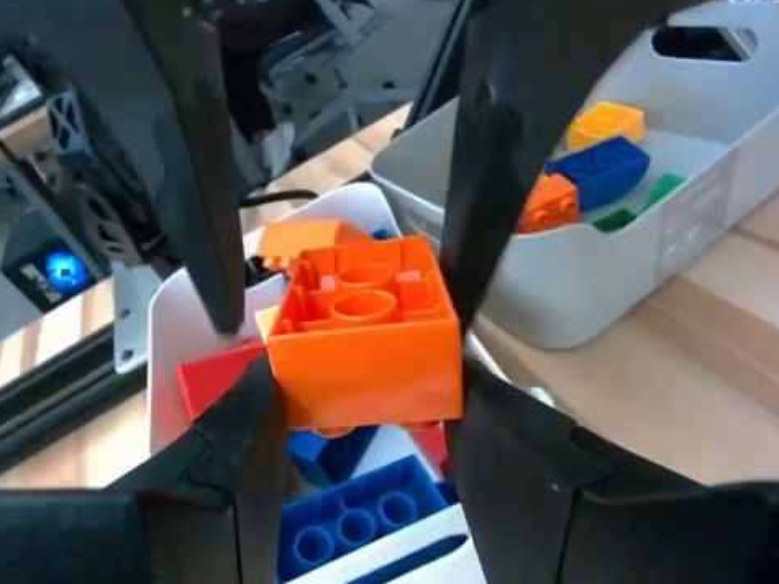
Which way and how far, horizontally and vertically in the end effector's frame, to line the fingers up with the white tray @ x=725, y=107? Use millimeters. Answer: The alignment correction needed for the white tray @ x=725, y=107 in the gripper frame is 220 millimeters right and 53 millimeters up.
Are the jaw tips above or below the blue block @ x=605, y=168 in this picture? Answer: In the picture, the jaw tips are below the blue block @ x=605, y=168.
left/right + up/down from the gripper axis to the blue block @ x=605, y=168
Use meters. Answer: Move the gripper 0.155 meters right and 0.020 meters up.
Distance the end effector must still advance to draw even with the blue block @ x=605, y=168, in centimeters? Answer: 21.0 centimeters ahead.
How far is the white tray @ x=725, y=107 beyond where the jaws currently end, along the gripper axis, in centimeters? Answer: Close to 21.7 centimeters.
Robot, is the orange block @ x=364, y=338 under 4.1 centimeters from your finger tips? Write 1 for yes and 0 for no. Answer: 1
